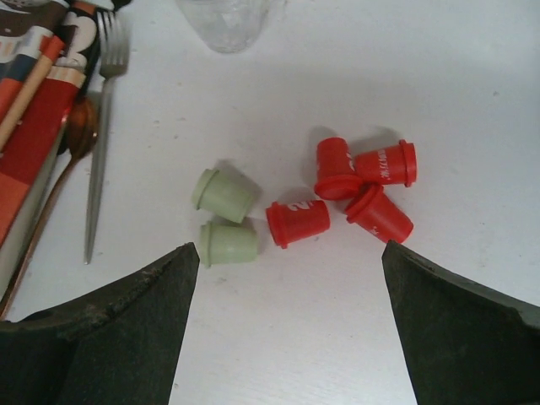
Which one is more in the foreground, the point at (75, 287) or the point at (95, 360)? -> The point at (95, 360)
Camera-to-point at (274, 193) range? -> Approximately 10.8 in
What's the camera depth reading for the point at (421, 299)? -> Approximately 4.2 in
What's the spatial distance between the point at (421, 299) and the point at (355, 158)? -> Approximately 6.4 in
Roughly how far is the point at (52, 84) from the point at (95, 360) in the actual scene? -> Approximately 11.5 in
How far off is the point at (297, 69) from whoever took this picture? -> Approximately 11.3 in
